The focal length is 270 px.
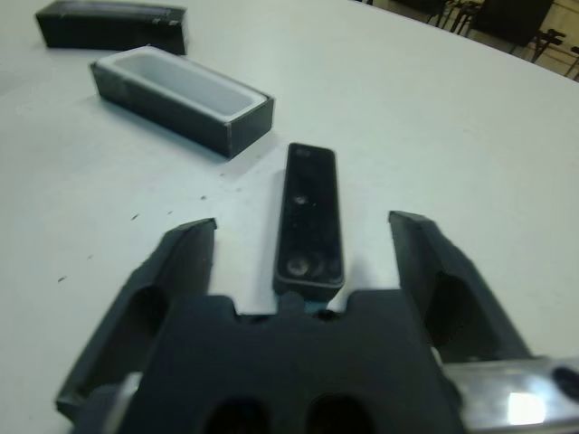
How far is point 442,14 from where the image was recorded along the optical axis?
2.08 metres

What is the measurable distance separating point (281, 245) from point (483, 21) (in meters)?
2.73

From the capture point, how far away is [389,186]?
167mm

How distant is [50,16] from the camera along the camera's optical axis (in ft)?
0.64

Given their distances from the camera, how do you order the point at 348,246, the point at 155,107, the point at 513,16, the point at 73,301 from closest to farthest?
the point at 73,301
the point at 348,246
the point at 155,107
the point at 513,16

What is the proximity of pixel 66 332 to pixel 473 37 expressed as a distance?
287.6cm

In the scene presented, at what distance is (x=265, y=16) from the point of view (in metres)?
0.36

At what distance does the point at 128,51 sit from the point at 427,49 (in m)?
0.40

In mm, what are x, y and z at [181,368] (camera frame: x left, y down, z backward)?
(21, 25, -48)

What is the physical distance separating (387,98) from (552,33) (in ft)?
8.64

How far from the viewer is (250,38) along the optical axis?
297mm

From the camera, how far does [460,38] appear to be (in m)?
0.47

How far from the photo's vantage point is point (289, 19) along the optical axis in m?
0.37

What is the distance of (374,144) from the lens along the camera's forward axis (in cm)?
19.6

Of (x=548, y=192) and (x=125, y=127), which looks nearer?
(x=125, y=127)

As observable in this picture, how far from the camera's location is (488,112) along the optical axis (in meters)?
0.27

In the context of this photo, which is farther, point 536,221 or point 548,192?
point 548,192

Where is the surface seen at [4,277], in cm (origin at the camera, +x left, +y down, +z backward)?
(10.5, 1.6, -9.2)

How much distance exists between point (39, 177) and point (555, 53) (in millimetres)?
2974

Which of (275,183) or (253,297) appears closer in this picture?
(253,297)

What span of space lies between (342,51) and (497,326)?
0.35 metres

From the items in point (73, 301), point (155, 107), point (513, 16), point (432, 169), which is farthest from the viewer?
point (513, 16)

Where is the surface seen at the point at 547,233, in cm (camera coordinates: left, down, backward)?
(-15.6, 0.1, -16.5)
